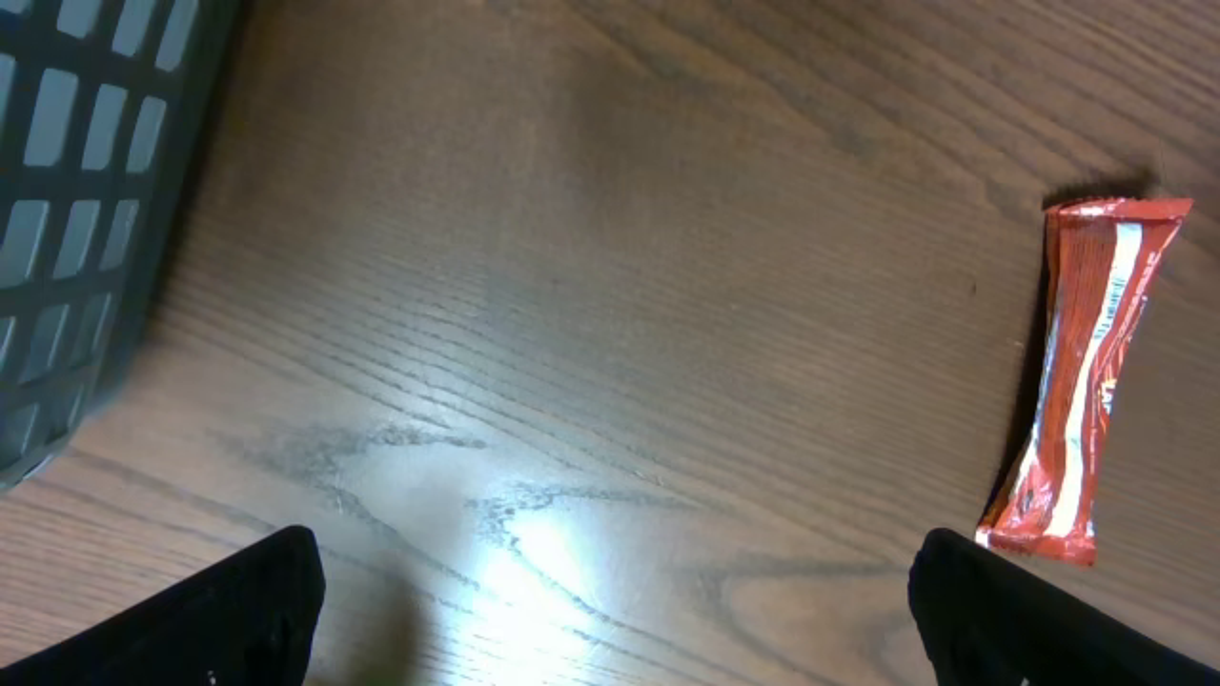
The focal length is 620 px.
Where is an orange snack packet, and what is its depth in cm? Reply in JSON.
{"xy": [1108, 235], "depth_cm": 27.5}
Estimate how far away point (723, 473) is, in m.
0.303
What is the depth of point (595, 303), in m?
0.283
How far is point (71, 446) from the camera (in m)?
0.279
